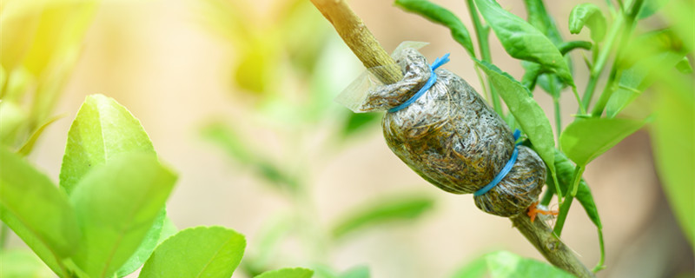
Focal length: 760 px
Input: how about the green leaf at <524, 112>, is it farther than 50 cm from the camera
Answer yes or no.
Output: no
Input: I want to know how far the blue zip tie at <503, 170> is from the green leaf at <524, 112>. Use a full sentence.
Output: The vector from the blue zip tie at <503, 170> to the green leaf at <524, 112> has a length of 4.4 cm.
Input: Report the point-to-point distance between the leaf stem at <568, 200> and the plastic wrap bundle at <453, 136>. Use a full sentence.
Output: Measured point to point, the leaf stem at <568, 200> and the plastic wrap bundle at <453, 136> are 6.8 cm apart.
Input: Roughly how far is the spot at pixel <4, 43> from the spot at pixel <437, 102> in the actual scene? Use a full sentence.
Output: The distance of the spot at pixel <4, 43> from the spot at pixel <437, 102> is about 31.8 cm.
Input: Estimate, in the real 3D scene, the distance from the spot at pixel <486, 183> to the spot at pixel <672, 162>. Use a full sentence.
Output: The actual distance between the spot at pixel <486, 183> and the spot at pixel <672, 162> is close to 14.6 cm.
Input: Out of the spot at pixel <672, 162> and the plastic wrap bundle, which one is the farther away? Use a full sentence.
Output: Comparing how far the spot at pixel <672, 162> and the plastic wrap bundle are from the camera, the farther is the plastic wrap bundle.
Input: distance from camera to the blue zip tie at <503, 170>? Use a full sentence.
Output: Measured from the camera, the blue zip tie at <503, 170> is 40.7 cm away.
Input: Which one is more distant from the lens: the spot at pixel <4, 43> or the leaf stem at <568, 200>? Use a full sentence.
Output: Of the spot at pixel <4, 43> and the leaf stem at <568, 200>, the camera is farther from the spot at pixel <4, 43>.
